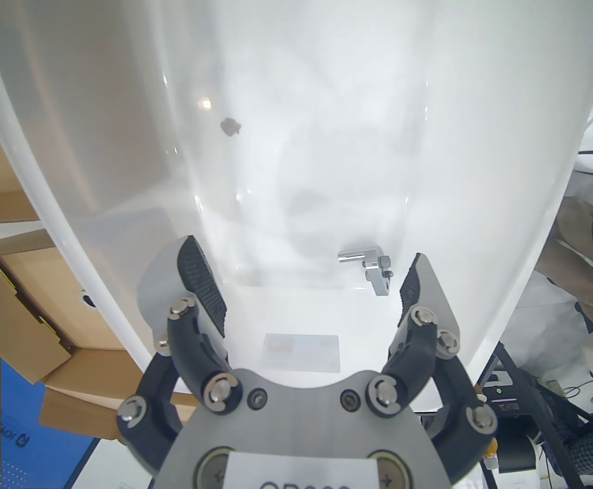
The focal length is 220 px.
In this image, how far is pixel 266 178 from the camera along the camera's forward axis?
0.543 feet

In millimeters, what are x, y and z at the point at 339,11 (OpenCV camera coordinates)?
(24, -127, 111)

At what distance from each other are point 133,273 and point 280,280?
12.0cm

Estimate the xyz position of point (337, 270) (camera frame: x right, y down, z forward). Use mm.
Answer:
(39, 22, 204)

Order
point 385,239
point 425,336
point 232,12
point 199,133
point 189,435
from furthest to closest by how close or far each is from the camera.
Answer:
point 385,239, point 199,133, point 232,12, point 425,336, point 189,435

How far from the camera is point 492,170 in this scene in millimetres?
145

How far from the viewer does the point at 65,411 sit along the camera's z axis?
0.33 m

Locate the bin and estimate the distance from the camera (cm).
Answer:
[93, 195], 11.5 cm

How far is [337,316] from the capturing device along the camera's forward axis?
0.24m

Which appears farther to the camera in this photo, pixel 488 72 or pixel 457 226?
pixel 457 226

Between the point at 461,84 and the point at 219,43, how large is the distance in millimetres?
144

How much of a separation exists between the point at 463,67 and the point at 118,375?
0.46 m

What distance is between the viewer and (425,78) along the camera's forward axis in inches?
4.86

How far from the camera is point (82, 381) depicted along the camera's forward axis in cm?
27.7

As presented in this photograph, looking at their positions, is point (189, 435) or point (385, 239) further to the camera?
point (385, 239)

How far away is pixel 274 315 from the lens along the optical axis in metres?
0.25

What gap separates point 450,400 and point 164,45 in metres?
0.22

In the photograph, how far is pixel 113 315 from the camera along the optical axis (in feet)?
0.44

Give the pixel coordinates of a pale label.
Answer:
(300, 352)
